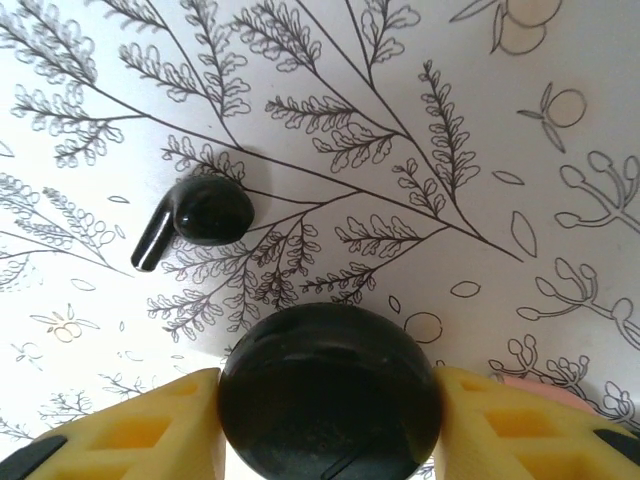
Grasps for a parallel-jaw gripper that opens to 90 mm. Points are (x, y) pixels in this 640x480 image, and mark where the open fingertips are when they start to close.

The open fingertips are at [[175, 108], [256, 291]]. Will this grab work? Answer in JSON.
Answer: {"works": true}

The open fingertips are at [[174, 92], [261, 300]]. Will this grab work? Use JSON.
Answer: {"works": true}

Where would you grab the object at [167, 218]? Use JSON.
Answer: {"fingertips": [[163, 139], [235, 279]]}

